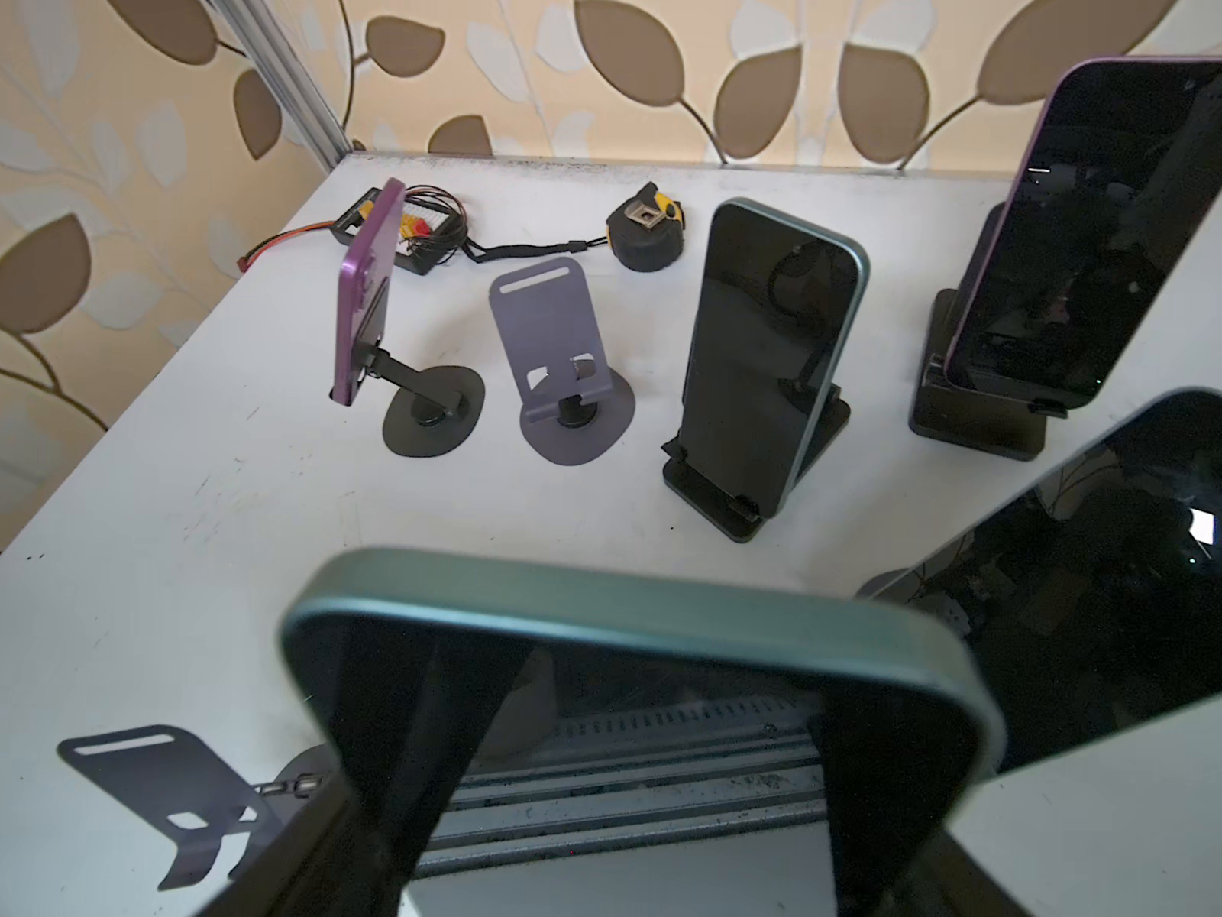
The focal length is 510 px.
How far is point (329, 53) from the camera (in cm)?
58.2
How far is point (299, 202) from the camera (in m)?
0.673
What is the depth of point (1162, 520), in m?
0.159
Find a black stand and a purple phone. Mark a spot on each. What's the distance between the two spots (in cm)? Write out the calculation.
Black stand: pixel (733, 513), depth ~ 30.7 cm
Purple phone: pixel (1146, 125), depth ~ 20.9 cm
Difference in the image plane ~ 21.7 cm
Depth difference = 30.7 - 20.9 = 9.8 cm
Distance = sqrt(difference in the image plane**2 + depth difference**2) = sqrt(21.7**2 + 9.8**2) = 23.8 cm
